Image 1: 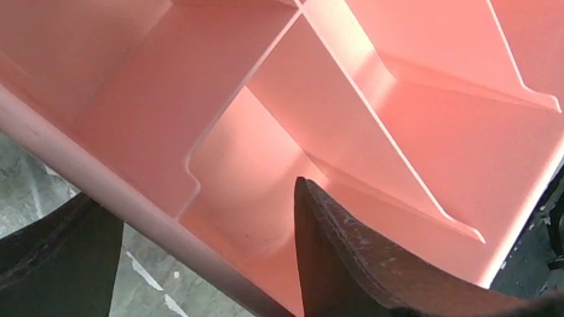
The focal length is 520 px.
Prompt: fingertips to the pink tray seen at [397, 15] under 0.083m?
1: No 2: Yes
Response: 1

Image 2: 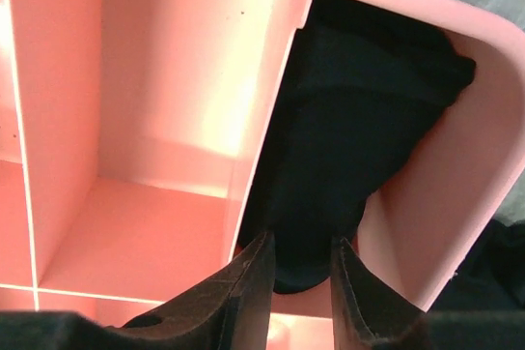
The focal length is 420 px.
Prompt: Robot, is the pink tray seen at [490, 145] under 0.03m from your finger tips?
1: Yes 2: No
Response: 2

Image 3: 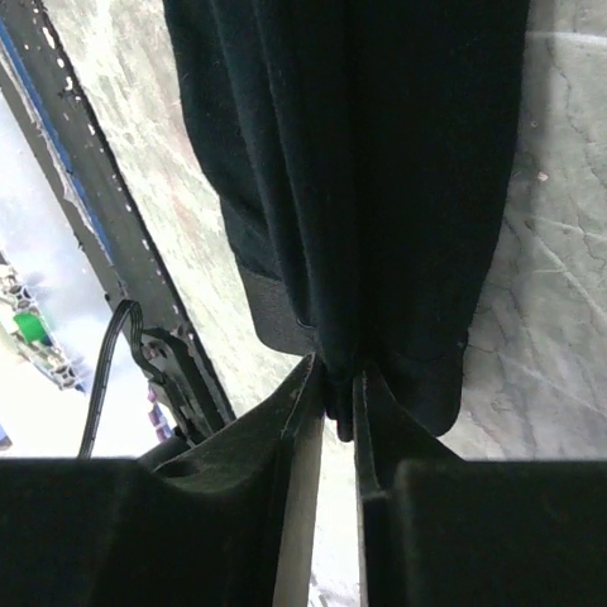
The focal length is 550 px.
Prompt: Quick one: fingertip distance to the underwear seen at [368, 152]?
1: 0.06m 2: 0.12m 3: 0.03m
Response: 1

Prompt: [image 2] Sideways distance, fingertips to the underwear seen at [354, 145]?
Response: 0.02m to the right

